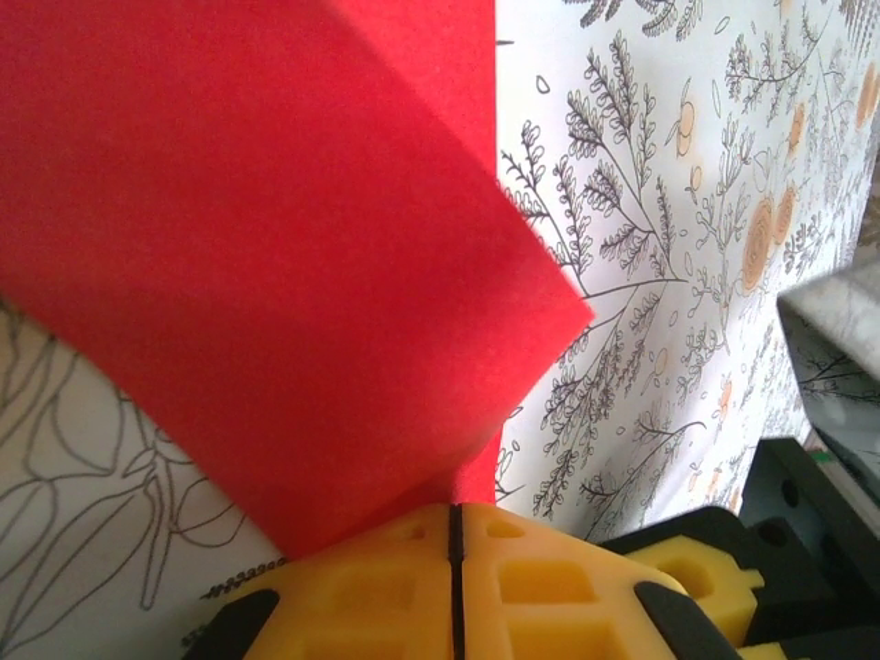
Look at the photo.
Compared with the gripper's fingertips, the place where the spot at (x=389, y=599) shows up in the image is lower.
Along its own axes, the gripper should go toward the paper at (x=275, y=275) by 0.020 meters left and 0.052 meters up.
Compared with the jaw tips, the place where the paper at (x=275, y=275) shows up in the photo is higher.
